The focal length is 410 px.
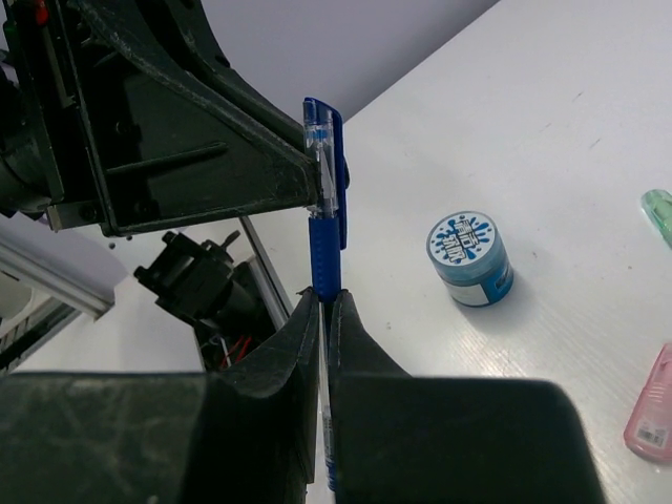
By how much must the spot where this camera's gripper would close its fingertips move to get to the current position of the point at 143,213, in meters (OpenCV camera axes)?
(-0.072, -0.033, 0.009)

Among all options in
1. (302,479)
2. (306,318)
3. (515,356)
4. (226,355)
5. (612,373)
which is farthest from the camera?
(226,355)

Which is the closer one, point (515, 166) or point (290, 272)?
point (515, 166)

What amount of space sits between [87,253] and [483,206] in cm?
63.8

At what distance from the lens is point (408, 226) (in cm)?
49.9

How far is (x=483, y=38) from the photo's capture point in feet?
2.18

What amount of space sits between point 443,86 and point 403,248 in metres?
0.31

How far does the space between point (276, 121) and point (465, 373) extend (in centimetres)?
29.5

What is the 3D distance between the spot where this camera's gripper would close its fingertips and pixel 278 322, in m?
0.36

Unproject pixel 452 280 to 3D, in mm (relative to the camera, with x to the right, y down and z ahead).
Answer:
(95, 28, 367)

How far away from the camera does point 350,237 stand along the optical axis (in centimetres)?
53.6

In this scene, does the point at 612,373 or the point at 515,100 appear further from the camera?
the point at 515,100

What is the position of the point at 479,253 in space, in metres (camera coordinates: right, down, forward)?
(0.112, 0.004, 0.345)

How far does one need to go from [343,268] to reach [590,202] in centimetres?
27.5

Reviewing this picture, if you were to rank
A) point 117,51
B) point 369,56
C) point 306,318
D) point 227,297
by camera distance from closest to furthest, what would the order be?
point 306,318 → point 117,51 → point 227,297 → point 369,56

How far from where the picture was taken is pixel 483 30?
26.71 inches

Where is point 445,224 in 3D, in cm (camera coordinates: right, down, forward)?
(9.3, -2.3, 38.1)

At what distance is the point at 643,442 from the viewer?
0.27 meters

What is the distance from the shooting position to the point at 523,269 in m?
0.39

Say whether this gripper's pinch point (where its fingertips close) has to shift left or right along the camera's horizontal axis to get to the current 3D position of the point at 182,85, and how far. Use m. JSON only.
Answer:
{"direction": "left", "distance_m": 0.049}

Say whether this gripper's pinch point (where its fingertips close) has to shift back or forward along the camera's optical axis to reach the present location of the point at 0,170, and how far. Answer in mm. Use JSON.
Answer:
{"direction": "forward", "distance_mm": 48}

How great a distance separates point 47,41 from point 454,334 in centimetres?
35.6

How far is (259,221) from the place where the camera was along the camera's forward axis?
2.183 feet

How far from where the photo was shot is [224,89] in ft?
0.51

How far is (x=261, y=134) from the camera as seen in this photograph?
13.2 cm

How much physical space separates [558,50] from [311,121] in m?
0.57

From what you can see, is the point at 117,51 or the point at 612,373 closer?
the point at 117,51
